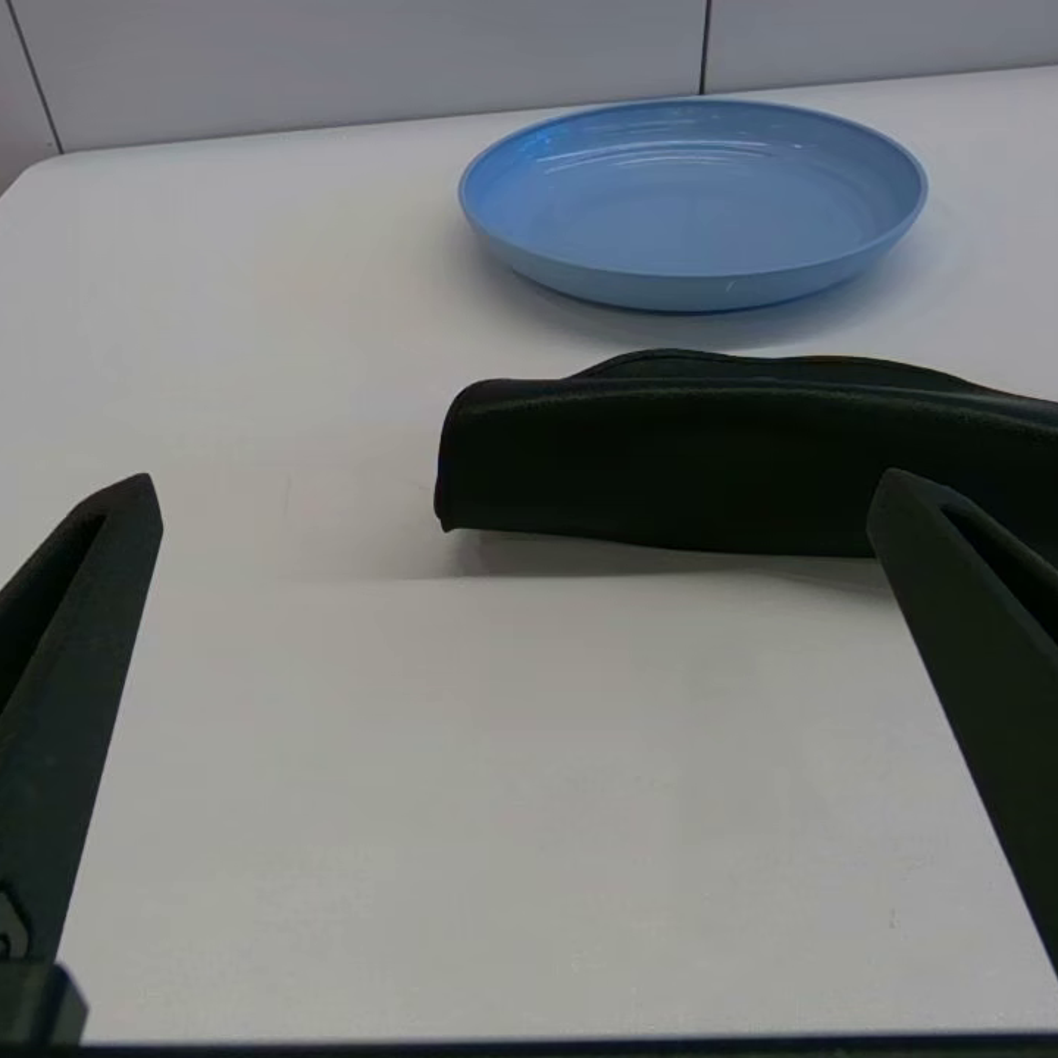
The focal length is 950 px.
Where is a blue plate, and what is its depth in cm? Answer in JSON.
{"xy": [686, 203], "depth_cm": 45.1}
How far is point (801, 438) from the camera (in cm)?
25.1
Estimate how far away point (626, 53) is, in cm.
56.3
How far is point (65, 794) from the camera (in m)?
0.09
